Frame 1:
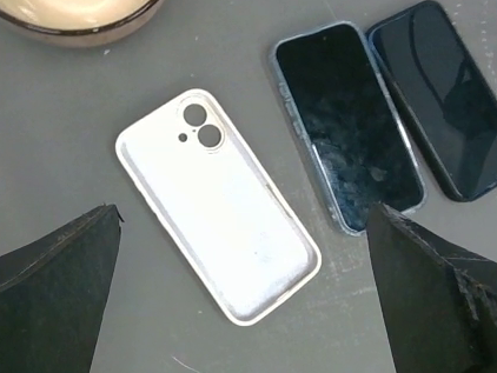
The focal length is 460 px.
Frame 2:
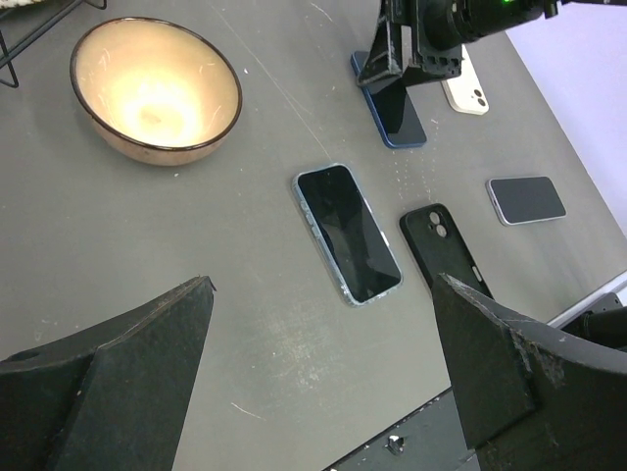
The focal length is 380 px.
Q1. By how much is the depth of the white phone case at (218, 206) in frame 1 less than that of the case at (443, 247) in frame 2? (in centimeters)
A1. 14.3

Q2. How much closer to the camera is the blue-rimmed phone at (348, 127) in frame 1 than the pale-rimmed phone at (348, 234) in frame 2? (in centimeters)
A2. 6.8

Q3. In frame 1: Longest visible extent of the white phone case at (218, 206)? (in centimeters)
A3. 15.5

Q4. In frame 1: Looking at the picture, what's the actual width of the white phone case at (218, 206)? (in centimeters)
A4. 7.7

